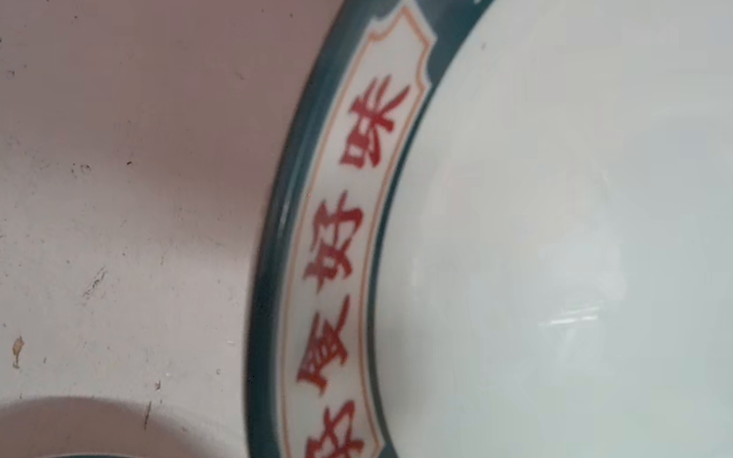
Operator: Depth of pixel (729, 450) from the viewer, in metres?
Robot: approx. 0.168 metres
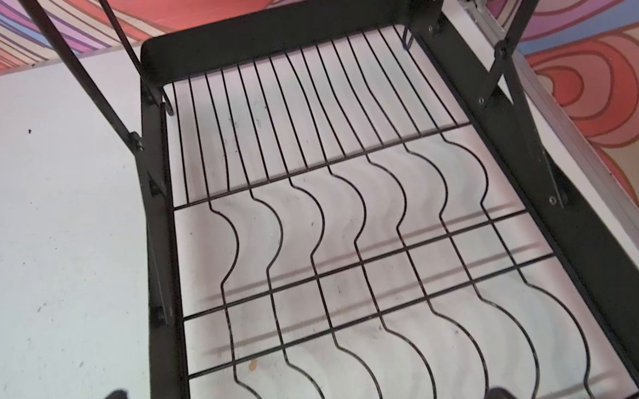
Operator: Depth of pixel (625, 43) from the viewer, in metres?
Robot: approx. 0.332 metres
